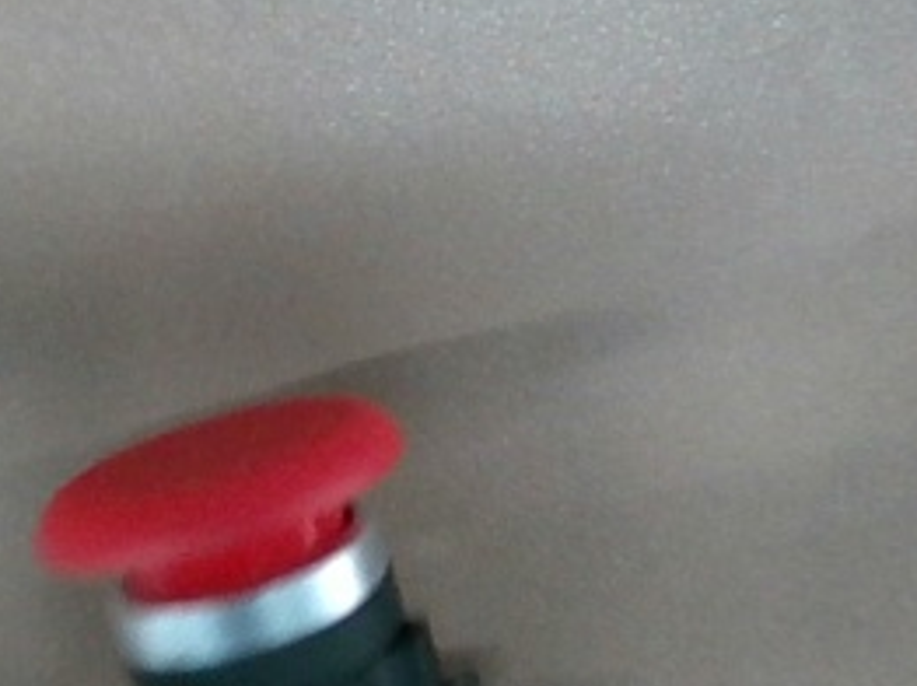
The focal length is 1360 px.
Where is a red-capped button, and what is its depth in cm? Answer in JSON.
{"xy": [218, 509], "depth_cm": 13.8}
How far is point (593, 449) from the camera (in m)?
0.17
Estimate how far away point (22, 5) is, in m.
0.16
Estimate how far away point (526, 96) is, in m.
0.17
